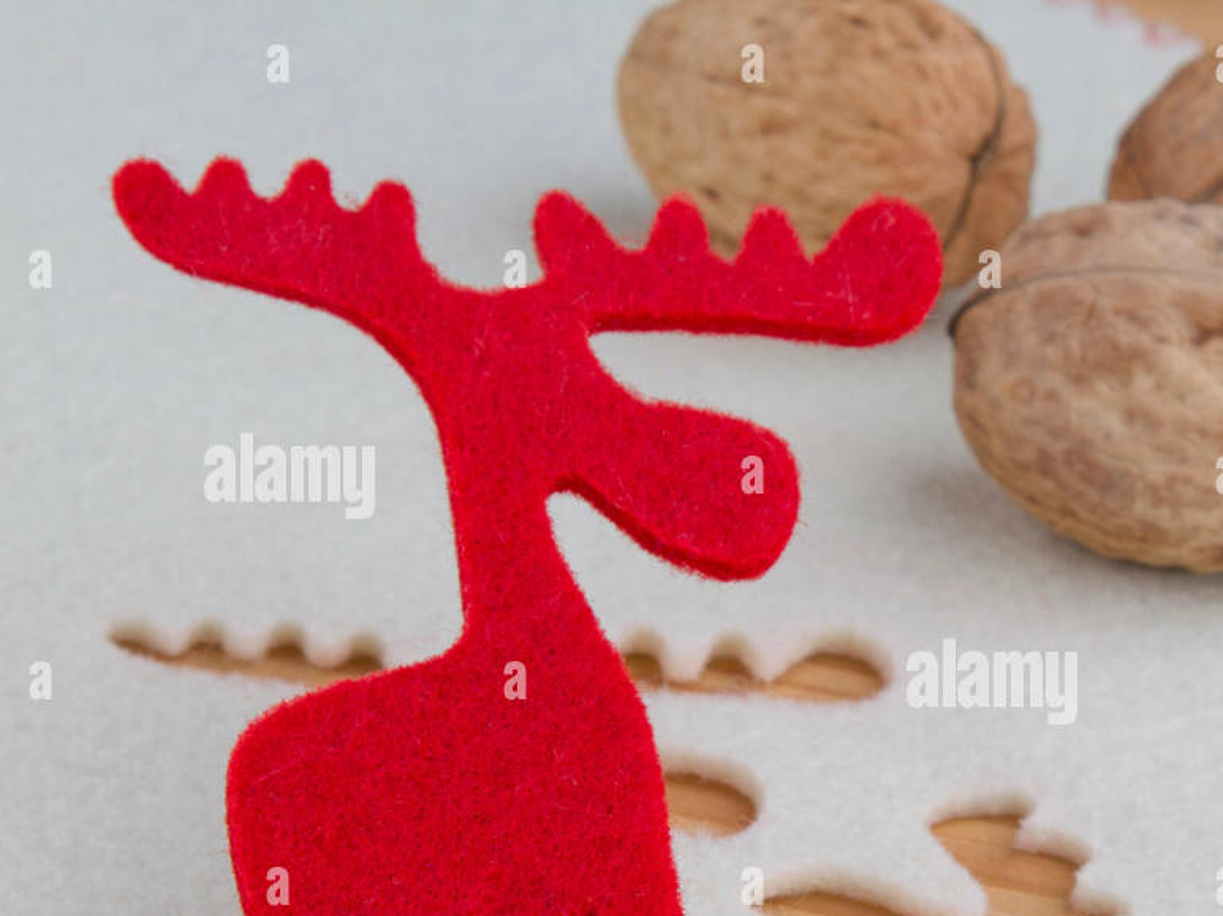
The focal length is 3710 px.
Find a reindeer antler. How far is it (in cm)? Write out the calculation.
Position in the image: (758, 274)
Edges: (545, 266), (939, 282)
Size in pixels = sqrt((939 - 545)^2 + (282 - 266)^2) = 394 px
Real size: about 3.0 cm
Distance = focal length * real size / size in pixels = 3710 * 3.0 / 394 = 28.2 cm
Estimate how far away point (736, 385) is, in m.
0.39
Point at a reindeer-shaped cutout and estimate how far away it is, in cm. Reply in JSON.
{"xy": [526, 677], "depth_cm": 27.8}
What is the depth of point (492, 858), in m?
0.28
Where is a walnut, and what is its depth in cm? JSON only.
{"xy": [1203, 385], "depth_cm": 34.2}
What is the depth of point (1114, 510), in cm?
34.9
